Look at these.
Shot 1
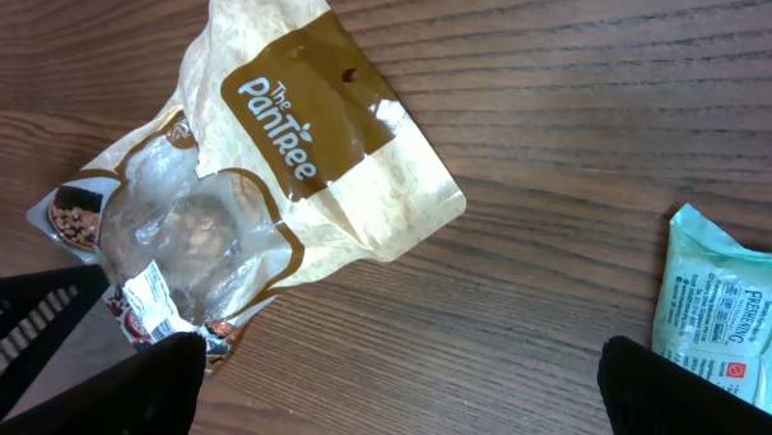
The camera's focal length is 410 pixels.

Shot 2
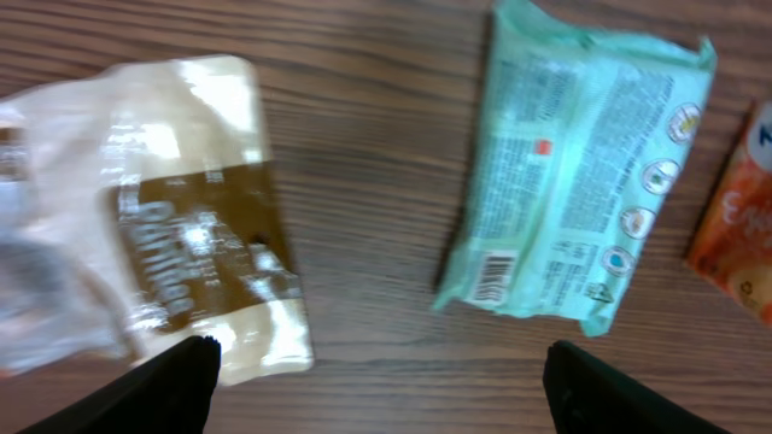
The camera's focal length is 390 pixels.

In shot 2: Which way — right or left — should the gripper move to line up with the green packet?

right

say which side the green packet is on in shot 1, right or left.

right

